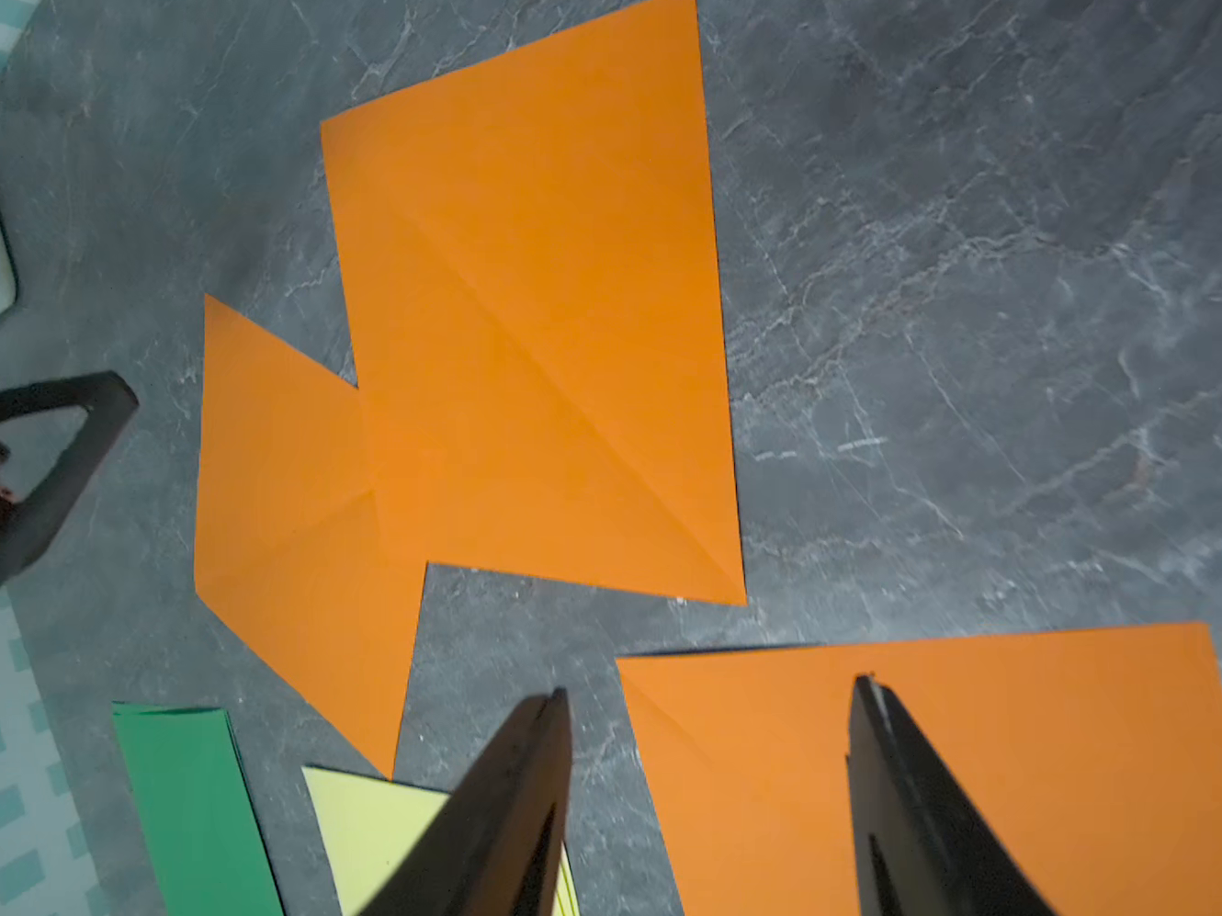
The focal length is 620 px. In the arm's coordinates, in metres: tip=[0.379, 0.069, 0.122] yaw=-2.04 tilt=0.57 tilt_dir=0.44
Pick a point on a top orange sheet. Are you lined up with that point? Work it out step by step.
Top orange sheet: at (519, 185)
Going straight down, the gripper lands at: (859, 529)
Error right in the picture ~ -0.131 m
Error up in the picture ~ 0.106 m
Picture right, in the arm's axes = (cos(yaw), sin(yaw)) = (cos(-2.04), sin(-2.04)) = (-0.452, -0.892)
Picture up, in the arm's axes = (-sin(yaw), cos(yaw)) = (0.892, -0.452)
Move = error right * picture right + error up * picture up = -0.131 * (-0.452, -0.892) + 0.106 * (0.892, -0.452) = (0.154, 0.069) m
Target = tip + move = (0.379, 0.069) + (0.154, 0.069) = (0.533, 0.138) m
Length of the move = sqrt(0.154**2 + 0.069**2) = 0.169 m
Lined up (within 0.02 m)? 0.169 >= 0.02, so no
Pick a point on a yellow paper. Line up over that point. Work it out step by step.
Yellow paper: at (372, 816)
Going straight down, the gripper lands at: (859, 529)
Error right in the picture ~ -0.261 m
Error up in the picture ~ -0.199 m
Picture right, in the arm's axes = (cos(yaw), sin(yaw)) = (cos(-2.04), sin(-2.04)) = (-0.452, -0.892)
Picture up, in the arm's axes = (-sin(yaw), cos(yaw)) = (0.892, -0.452)
Move = error right * picture right + error up * picture up = -0.261 * (-0.452, -0.892) + (-0.199) * (0.892, -0.452) = (-0.060, 0.323) m
Target = tip + move = (0.379, 0.069) + (-0.060, 0.323) = (0.319, 0.392) m
Length of the move = sqrt((-0.060)**2 + 0.323**2) = 0.329 m
Lined up already (within 0.02 m)? 0.329 >= 0.02, so no
